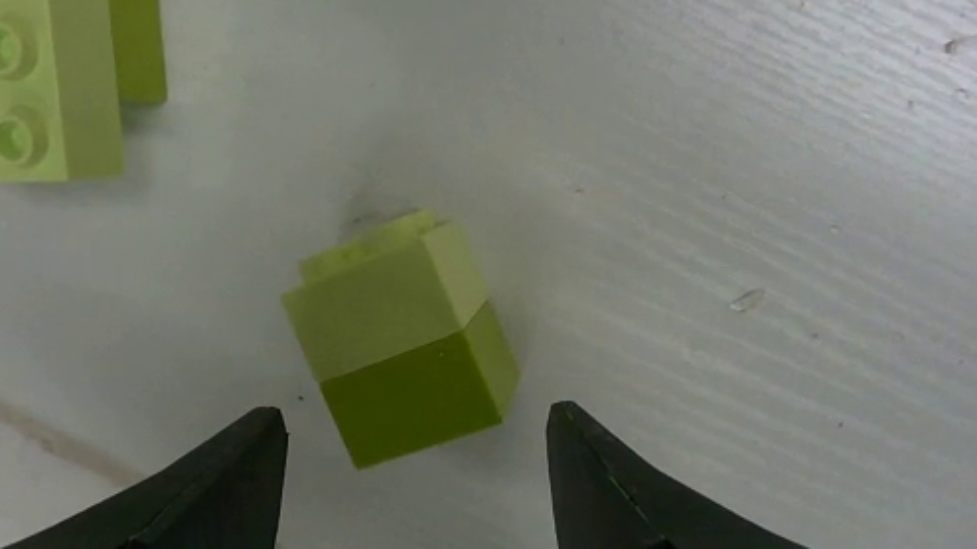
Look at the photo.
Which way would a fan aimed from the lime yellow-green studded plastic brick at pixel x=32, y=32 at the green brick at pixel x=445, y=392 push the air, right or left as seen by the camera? right
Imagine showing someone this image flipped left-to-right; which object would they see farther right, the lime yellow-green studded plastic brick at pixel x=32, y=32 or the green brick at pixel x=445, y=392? the lime yellow-green studded plastic brick
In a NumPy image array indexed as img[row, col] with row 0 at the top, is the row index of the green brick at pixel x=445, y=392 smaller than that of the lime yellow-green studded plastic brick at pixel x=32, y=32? no
